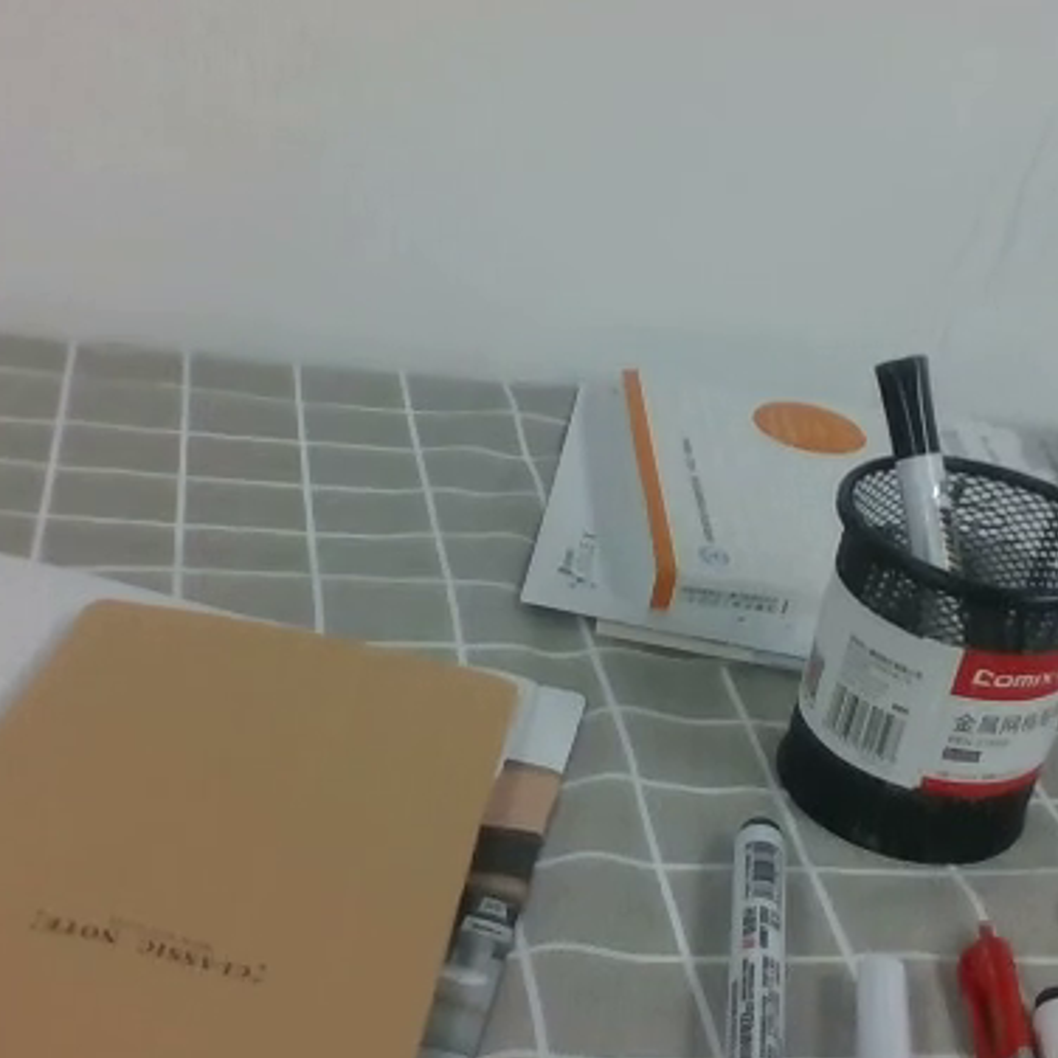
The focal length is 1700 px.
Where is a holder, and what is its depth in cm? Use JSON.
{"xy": [949, 679], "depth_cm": 50.6}
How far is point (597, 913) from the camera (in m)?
0.49
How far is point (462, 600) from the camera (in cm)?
62.8
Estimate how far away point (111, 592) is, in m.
0.59
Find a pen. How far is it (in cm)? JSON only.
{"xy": [915, 451], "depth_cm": 52.2}
